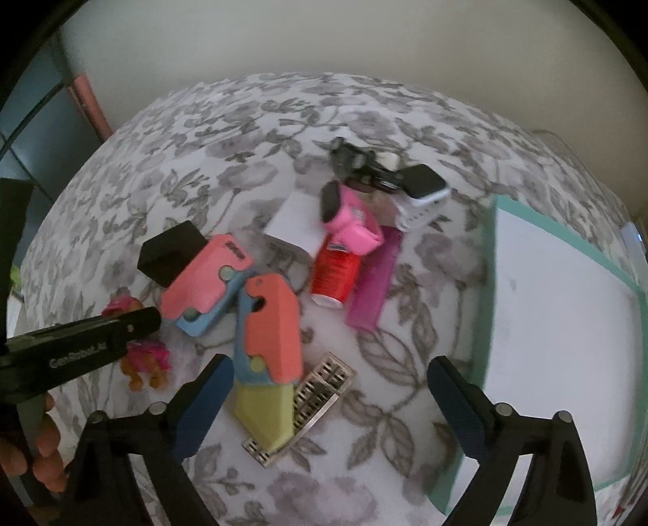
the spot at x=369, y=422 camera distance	134 mm
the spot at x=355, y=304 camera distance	157 mm
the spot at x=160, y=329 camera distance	166 mm
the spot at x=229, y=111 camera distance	310 mm
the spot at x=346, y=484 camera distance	117 mm
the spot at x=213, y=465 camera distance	123 mm
